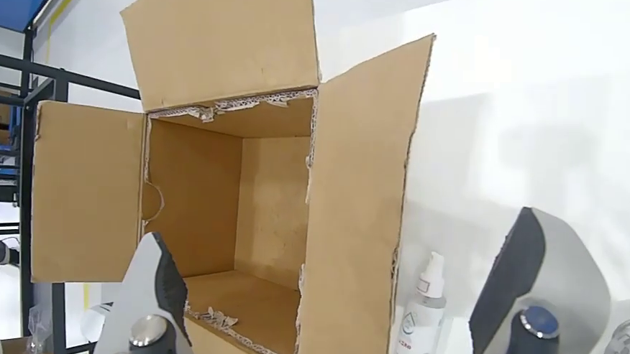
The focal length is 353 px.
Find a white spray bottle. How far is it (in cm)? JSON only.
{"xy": [420, 320], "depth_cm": 35.5}
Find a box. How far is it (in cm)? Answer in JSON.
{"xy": [227, 28], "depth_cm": 32.0}
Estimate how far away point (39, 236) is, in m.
0.40
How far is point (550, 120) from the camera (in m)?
0.32
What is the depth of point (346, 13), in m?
1.25
